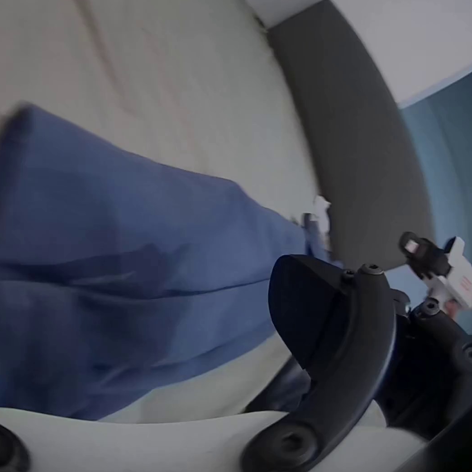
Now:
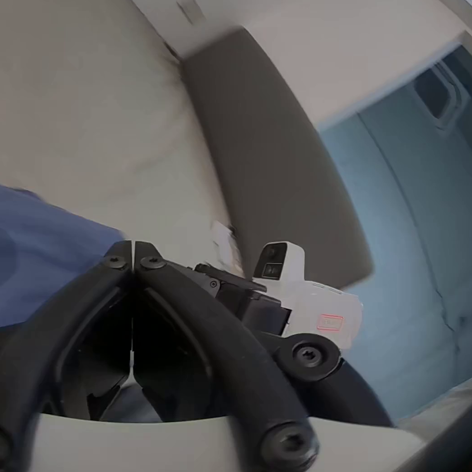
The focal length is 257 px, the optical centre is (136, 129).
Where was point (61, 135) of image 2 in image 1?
[248, 135]
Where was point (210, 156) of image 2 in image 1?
[304, 130]
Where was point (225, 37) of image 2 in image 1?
[310, 7]
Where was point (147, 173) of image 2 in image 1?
[285, 158]
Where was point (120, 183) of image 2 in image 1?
[278, 173]
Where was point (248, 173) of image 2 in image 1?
[340, 149]
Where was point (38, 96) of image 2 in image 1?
[228, 97]
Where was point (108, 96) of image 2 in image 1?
[252, 84]
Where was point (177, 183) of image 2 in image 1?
[296, 163]
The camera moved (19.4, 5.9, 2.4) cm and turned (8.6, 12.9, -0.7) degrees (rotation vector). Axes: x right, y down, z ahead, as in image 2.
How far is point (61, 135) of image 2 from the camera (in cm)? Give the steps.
Match in image 1: (248, 135)
Lens distortion: too large to triangulate
Depth ≈ 37.0 cm
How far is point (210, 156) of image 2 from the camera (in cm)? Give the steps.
Match in image 1: (304, 130)
Lens distortion: too large to triangulate
Depth ≈ 119.9 cm
